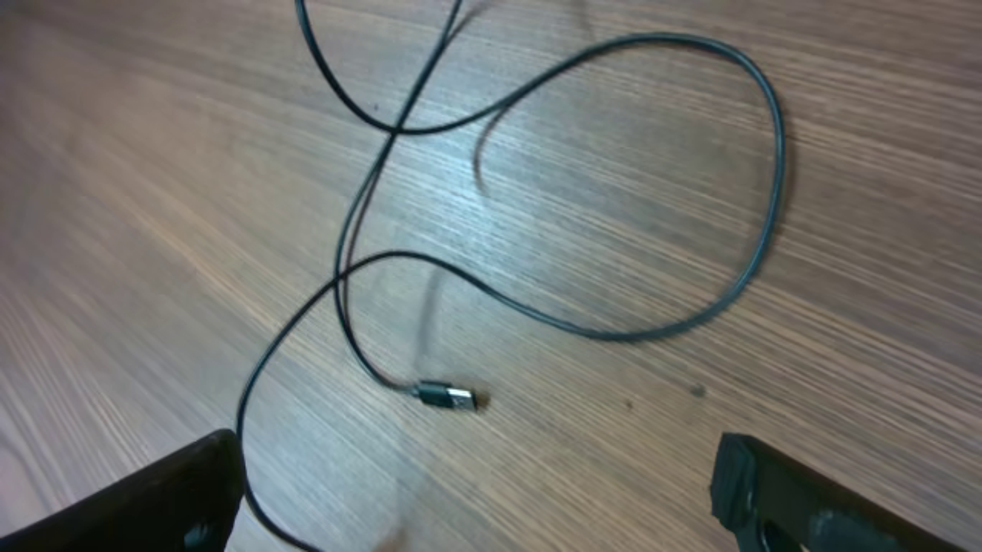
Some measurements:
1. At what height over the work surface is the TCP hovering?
13.5 centimeters
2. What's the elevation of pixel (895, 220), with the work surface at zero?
0.0 centimeters
